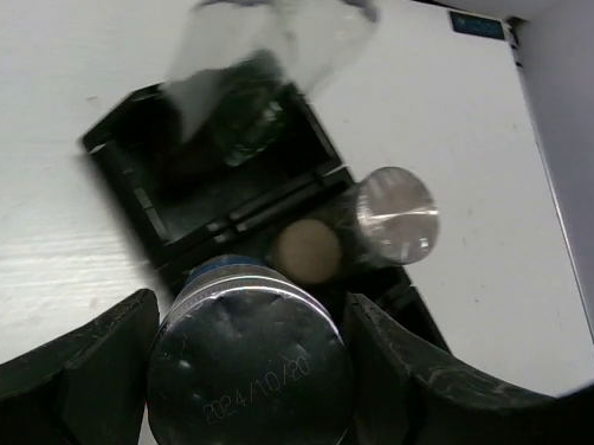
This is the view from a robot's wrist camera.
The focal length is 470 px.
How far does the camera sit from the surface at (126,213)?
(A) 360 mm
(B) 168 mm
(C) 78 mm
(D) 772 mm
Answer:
A
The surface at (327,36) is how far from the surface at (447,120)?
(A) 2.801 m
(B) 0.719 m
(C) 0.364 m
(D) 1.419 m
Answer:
C
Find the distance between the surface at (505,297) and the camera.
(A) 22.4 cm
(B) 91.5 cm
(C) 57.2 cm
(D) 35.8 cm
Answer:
C
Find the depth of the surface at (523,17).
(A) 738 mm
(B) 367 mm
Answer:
A
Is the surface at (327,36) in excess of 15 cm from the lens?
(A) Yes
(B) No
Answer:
A
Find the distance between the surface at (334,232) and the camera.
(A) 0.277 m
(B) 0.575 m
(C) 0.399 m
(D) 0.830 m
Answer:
C
